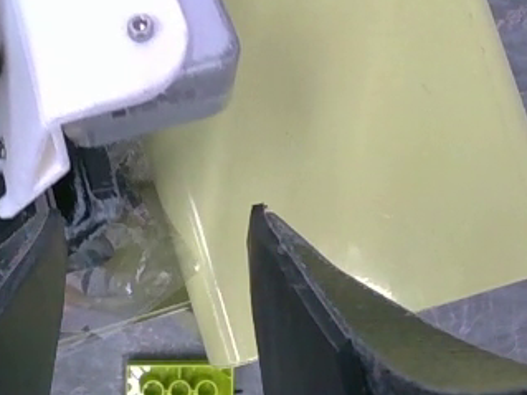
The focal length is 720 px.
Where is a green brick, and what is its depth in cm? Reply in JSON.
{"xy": [179, 390], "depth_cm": 43.2}
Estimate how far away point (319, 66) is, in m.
0.28
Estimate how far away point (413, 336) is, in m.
0.08
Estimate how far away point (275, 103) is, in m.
0.28
